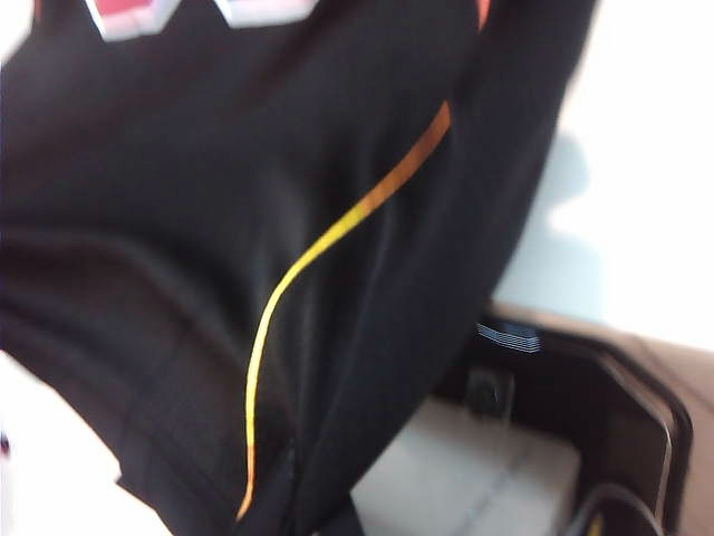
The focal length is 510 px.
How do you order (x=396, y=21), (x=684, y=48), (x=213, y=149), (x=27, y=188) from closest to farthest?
(x=684, y=48), (x=396, y=21), (x=213, y=149), (x=27, y=188)

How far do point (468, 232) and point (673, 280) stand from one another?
73 millimetres

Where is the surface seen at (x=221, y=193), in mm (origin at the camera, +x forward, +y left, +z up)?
(278, 78, 40)

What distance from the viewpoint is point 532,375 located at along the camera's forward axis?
201 millimetres

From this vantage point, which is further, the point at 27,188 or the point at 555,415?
the point at 27,188

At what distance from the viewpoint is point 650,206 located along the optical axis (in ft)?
0.578

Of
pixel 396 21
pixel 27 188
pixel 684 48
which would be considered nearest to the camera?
pixel 684 48

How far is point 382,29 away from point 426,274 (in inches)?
4.36

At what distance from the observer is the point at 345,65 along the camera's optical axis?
23.4cm

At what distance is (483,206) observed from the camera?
8.06 inches

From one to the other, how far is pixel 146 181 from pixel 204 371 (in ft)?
0.400

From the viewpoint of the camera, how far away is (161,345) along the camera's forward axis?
29.1 cm

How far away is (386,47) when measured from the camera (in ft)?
0.737

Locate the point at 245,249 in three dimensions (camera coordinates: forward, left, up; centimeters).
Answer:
(26.8, 6.2, 0.9)

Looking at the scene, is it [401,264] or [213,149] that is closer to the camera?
[401,264]

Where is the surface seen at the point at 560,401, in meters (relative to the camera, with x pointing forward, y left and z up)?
(0.196, -0.076, -0.052)

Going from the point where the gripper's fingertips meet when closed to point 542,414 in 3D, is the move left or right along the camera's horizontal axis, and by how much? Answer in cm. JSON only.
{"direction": "right", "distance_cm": 7.9}

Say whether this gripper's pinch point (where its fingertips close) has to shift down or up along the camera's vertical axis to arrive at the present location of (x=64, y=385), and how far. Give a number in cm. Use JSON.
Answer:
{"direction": "down", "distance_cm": 3.9}

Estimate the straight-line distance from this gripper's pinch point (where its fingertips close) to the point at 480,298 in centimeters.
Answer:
13.1

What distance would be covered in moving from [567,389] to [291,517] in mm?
145

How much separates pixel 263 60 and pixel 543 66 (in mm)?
139

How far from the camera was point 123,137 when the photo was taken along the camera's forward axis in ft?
1.050

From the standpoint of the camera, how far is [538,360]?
0.199m

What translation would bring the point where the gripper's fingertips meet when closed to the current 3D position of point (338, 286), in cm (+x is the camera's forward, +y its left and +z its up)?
(13.1, 0.2, 2.8)

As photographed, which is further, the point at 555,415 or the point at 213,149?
the point at 213,149

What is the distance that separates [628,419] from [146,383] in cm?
24.4

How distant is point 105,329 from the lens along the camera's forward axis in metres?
0.315
